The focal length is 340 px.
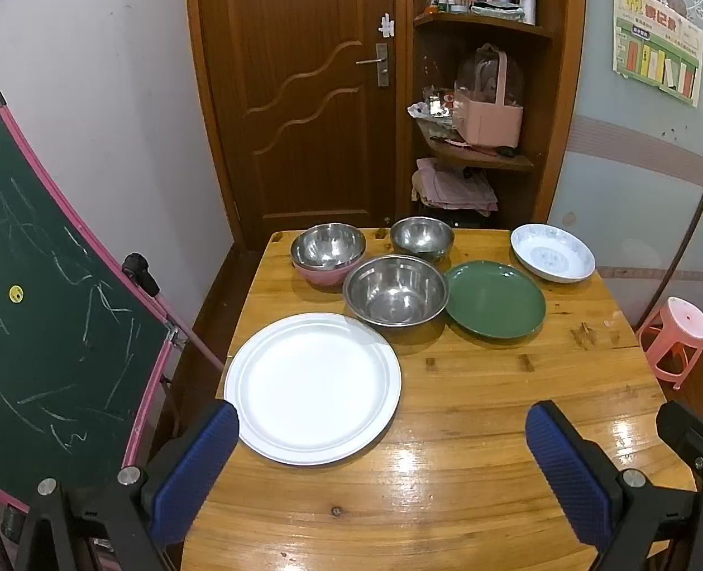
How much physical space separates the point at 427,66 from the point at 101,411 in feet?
4.960

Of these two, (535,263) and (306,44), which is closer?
(535,263)

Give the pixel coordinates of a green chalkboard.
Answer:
(18, 285)

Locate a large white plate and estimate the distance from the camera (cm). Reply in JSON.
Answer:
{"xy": [312, 387], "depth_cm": 43.2}

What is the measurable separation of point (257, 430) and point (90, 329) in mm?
399

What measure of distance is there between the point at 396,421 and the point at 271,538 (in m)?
0.204

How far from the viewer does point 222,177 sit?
1550 millimetres

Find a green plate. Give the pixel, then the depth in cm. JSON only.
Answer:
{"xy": [496, 300], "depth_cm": 52.0}

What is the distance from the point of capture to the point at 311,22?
3.540 feet

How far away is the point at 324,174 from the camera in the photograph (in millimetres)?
1557

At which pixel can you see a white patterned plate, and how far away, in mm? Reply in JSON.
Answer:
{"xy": [553, 260], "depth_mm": 588}

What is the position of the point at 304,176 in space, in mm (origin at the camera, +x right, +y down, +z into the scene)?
(-228, -517, 1562)

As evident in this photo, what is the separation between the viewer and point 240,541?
0.282m

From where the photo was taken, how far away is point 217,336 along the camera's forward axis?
1.395m

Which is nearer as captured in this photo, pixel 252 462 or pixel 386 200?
pixel 252 462

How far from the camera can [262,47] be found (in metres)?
1.148

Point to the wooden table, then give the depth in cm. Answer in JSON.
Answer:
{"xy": [437, 464], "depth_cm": 34.0}

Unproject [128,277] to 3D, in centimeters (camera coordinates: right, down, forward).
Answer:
(-46.6, -2.4, 61.0)

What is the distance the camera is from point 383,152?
1.466 m

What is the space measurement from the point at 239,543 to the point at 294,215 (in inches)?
61.81

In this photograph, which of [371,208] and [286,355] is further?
[371,208]

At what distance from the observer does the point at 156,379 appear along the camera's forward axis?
60.6cm

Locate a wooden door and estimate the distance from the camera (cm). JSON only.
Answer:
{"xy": [303, 78], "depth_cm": 125.0}
